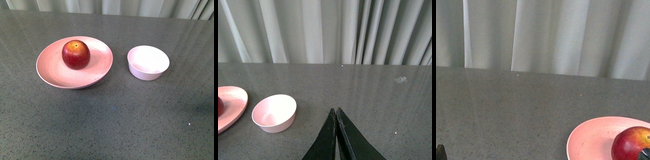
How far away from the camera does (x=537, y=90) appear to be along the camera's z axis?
0.65 meters

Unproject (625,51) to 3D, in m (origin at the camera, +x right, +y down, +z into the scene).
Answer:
(0.230, -0.080, 0.712)

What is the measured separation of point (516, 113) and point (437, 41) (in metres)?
0.37

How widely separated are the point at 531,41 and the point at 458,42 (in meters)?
0.23

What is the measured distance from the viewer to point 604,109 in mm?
576

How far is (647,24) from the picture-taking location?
2.181 ft

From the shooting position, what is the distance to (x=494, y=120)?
51.5 cm

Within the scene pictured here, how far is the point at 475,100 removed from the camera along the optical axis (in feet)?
1.93

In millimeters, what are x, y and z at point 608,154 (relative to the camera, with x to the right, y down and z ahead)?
(118, 134, 431)

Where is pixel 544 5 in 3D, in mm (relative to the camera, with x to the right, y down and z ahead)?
(0, -199, 666)

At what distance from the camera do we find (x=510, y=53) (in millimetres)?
750

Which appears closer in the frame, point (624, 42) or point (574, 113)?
point (574, 113)

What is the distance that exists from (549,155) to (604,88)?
1.037ft

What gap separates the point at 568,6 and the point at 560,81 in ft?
0.67

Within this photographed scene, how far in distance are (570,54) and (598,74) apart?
0.12 meters

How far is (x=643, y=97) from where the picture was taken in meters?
0.64

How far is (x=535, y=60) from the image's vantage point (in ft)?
2.46

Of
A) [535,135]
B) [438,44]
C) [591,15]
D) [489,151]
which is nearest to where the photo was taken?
[489,151]

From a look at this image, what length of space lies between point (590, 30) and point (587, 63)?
0.10 meters

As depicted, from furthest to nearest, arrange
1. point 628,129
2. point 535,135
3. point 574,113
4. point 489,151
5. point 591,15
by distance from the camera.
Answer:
point 591,15
point 574,113
point 535,135
point 489,151
point 628,129

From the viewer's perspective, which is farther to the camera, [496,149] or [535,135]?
[535,135]

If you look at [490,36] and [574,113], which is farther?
[490,36]

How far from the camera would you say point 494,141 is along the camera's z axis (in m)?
0.45
